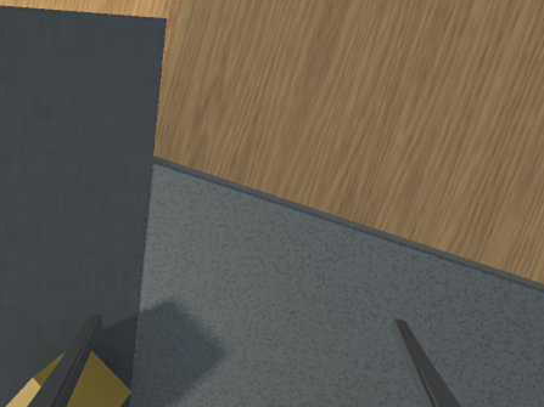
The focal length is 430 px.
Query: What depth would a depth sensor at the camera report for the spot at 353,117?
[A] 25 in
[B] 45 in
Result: B
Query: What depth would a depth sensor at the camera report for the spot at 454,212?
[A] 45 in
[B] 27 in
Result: A
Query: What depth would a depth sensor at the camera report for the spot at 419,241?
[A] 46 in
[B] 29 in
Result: A
